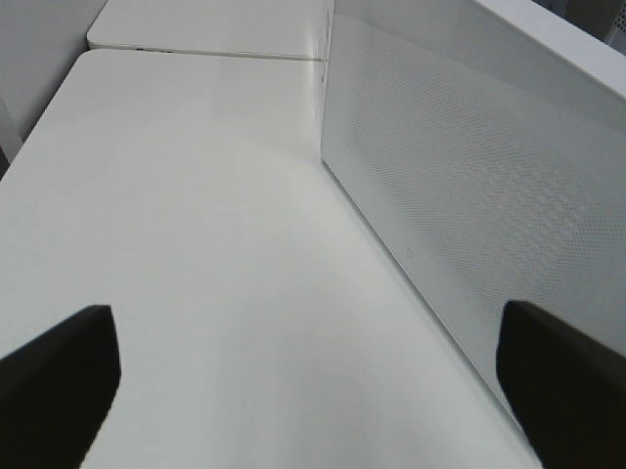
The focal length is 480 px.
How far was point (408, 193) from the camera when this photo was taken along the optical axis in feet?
1.288

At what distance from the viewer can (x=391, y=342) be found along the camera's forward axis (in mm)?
388

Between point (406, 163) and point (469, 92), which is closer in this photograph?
point (469, 92)

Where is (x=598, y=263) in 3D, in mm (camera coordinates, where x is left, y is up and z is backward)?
(-146, -26, -248)

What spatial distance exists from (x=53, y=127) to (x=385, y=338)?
443 mm

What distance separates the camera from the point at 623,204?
22.7 centimetres

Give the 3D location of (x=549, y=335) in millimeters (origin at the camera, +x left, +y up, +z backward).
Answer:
(-49, -25, -100)

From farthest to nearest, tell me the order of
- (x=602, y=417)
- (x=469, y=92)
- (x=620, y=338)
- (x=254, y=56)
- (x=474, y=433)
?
(x=254, y=56)
(x=474, y=433)
(x=469, y=92)
(x=620, y=338)
(x=602, y=417)

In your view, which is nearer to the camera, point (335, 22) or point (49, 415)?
point (49, 415)

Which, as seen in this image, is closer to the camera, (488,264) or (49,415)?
(49,415)

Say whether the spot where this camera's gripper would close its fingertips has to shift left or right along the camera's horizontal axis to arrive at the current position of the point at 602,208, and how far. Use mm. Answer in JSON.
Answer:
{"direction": "right", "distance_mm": 142}

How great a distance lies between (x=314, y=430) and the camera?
0.340 meters

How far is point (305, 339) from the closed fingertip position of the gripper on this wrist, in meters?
0.276

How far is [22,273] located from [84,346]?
379 millimetres

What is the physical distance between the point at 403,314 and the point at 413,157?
13.2cm

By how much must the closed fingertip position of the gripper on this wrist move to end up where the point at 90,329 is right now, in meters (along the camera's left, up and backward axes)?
(0.048, 0.006, 0.015)

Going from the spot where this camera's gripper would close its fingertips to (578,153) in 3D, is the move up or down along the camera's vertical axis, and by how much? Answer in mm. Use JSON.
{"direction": "up", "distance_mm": 61}

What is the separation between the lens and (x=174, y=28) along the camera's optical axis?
723 mm

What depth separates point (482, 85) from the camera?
0.286 metres

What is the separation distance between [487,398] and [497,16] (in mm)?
264

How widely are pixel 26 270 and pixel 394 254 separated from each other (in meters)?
0.325

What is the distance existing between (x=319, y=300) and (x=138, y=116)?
1.085ft

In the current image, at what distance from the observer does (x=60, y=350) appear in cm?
9.4

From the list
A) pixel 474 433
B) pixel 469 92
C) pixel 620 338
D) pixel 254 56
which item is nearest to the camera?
pixel 620 338

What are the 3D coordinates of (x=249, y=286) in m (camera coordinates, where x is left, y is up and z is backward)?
(0.053, -0.064, -0.420)

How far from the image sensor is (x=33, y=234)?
45.3 centimetres

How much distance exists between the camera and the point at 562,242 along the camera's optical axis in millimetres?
265
